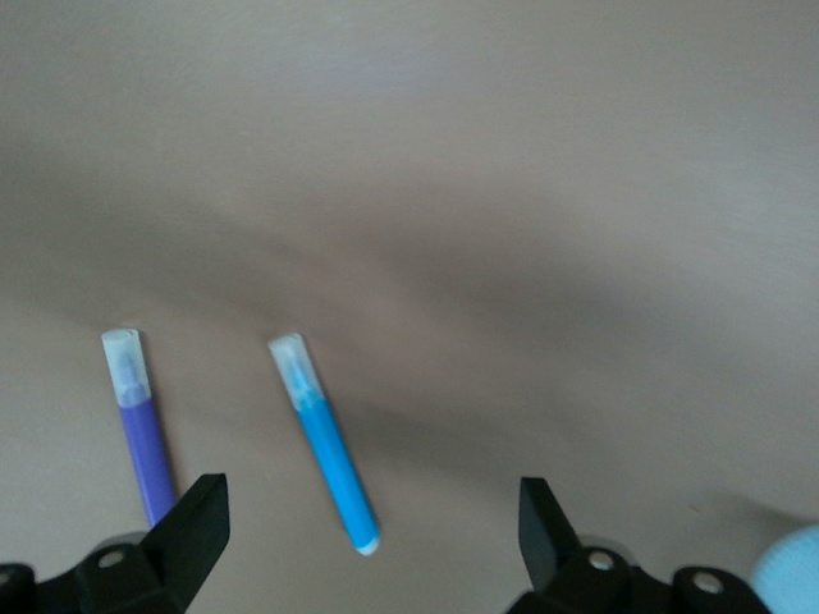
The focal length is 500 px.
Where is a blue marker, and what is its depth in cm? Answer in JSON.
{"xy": [328, 448], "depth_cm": 24.9}
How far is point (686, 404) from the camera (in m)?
0.249
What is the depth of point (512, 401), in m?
0.249
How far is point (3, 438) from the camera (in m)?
0.261
